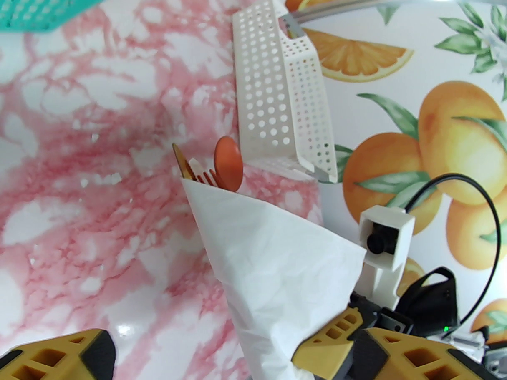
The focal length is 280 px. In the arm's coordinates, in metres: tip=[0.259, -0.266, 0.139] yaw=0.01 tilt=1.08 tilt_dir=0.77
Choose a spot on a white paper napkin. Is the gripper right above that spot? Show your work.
White paper napkin: at (287, 273)
Going straight down, the gripper lands at: (67, 295)
Offset right in the picture ~ 0.077 m
Offset up in the picture ~ 0.020 m
Picture right, in the arm's axes = (cos(yaw), sin(yaw)) = (cos(0.01), sin(0.01)) = (1.000, 0.010)
Picture up, in the arm's axes = (-sin(yaw), cos(yaw)) = (-0.010, 1.000)
Move = offset right * picture right + offset up * picture up = 0.077 * (1.000, 0.010) + 0.020 * (-0.010, 1.000) = (0.077, 0.021) m
New position = tip + move = (0.259, -0.266) + (0.077, 0.021) = (0.336, -0.245) m
Length of the move = sqrt(0.077**2 + 0.021**2) = 0.080 m
Lined up (within 0.02 m)? 0.080 >= 0.02, so no
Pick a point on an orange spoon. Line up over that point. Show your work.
Orange spoon: at (228, 161)
Going straight down, the gripper lands at: (67, 295)
Offset right in the picture ~ 0.088 m
Offset up in the picture ~ 0.103 m
Picture right, in the arm's axes = (cos(yaw), sin(yaw)) = (cos(0.01), sin(0.01)) = (1.000, 0.010)
Picture up, in the arm's axes = (-sin(yaw), cos(yaw)) = (-0.010, 1.000)
Move = offset right * picture right + offset up * picture up = 0.088 * (1.000, 0.010) + 0.103 * (-0.010, 1.000) = (0.087, 0.104) m
New position = tip + move = (0.259, -0.266) + (0.087, 0.104) = (0.346, -0.162) m
Length of the move = sqrt(0.087**2 + 0.104**2) = 0.136 m
Lined up before moving (within 0.02 m)? 0.136 >= 0.02, so no
